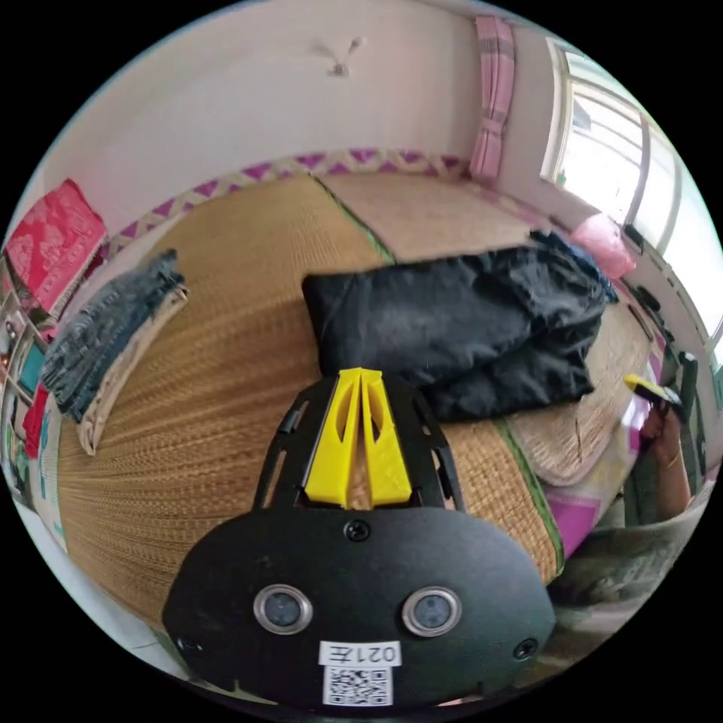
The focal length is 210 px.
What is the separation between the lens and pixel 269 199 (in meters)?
1.147

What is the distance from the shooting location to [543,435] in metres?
0.324

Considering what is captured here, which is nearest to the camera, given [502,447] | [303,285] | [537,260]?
[502,447]

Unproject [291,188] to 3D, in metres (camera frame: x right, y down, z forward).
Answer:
(-0.604, -1.466, 1.318)

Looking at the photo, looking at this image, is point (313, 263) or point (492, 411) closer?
point (492, 411)

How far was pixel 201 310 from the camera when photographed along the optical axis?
506 mm

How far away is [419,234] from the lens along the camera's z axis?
750 mm

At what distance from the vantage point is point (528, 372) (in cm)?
37.5

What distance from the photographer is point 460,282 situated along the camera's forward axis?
530 millimetres

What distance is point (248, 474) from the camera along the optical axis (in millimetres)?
293

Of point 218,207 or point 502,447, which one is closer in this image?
point 502,447

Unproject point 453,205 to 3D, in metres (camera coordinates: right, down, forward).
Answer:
(0.586, -1.077, 1.096)

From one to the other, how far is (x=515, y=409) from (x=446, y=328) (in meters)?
0.218

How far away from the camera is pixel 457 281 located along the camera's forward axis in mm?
532

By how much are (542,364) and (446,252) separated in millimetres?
510

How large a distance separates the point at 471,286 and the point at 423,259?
0.164 metres

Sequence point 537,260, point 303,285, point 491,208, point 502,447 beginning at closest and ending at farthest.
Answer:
point 502,447, point 303,285, point 537,260, point 491,208

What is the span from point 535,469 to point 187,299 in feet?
3.335

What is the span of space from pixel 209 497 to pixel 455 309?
0.629 metres

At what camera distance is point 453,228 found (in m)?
0.828

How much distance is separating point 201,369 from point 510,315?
76.7 centimetres

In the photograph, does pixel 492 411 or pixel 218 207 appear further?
pixel 218 207

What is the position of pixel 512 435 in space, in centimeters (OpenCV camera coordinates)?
(27.6, 12.8, 33.0)
